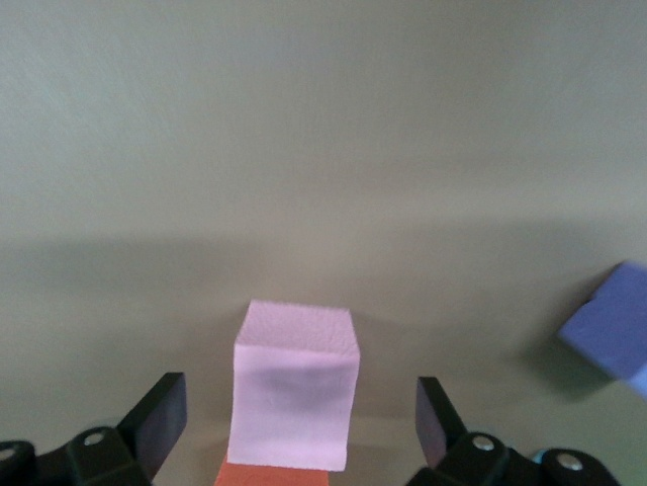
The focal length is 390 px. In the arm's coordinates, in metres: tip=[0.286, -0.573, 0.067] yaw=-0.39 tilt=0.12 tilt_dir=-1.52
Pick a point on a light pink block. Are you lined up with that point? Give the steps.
Light pink block: at (294, 385)
Going straight down, the gripper lands at: (302, 384)
Error right in the image ~ -0.003 m
Error up in the image ~ -0.001 m
Image right, in the arm's axes = (cos(yaw), sin(yaw)) = (cos(-0.39), sin(-0.39)) = (0.925, -0.380)
Image up, in the arm's axes = (-sin(yaw), cos(yaw)) = (0.380, 0.925)
Move = error right * image right + error up * image up = -0.003 * (0.925, -0.380) + (-0.001) * (0.380, 0.925) = (-0.003, 0.000) m
Target = tip + move = (0.286, -0.573) + (-0.003, 0.000) = (0.283, -0.573) m
Length of the move = sqrt((-0.003)**2 + 0.000**2) = 0.003 m
Lined up (within 0.02 m)? 0.003 < 0.02, so yes
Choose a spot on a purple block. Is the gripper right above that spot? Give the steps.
Purple block: at (612, 328)
Going straight down, the gripper lands at: (302, 384)
Error right in the image ~ 0.163 m
Error up in the image ~ 0.009 m
Image right, in the arm's axes = (cos(yaw), sin(yaw)) = (cos(-0.39), sin(-0.39)) = (0.925, -0.380)
Image up, in the arm's axes = (-sin(yaw), cos(yaw)) = (0.380, 0.925)
Move = error right * image right + error up * image up = 0.163 * (0.925, -0.380) + 0.009 * (0.380, 0.925) = (0.154, -0.054) m
Target = tip + move = (0.286, -0.573) + (0.154, -0.054) = (0.440, -0.627) m
Length of the move = sqrt(0.154**2 + (-0.054)**2) = 0.163 m
Lined up (within 0.02 m)? 0.163 >= 0.02, so no
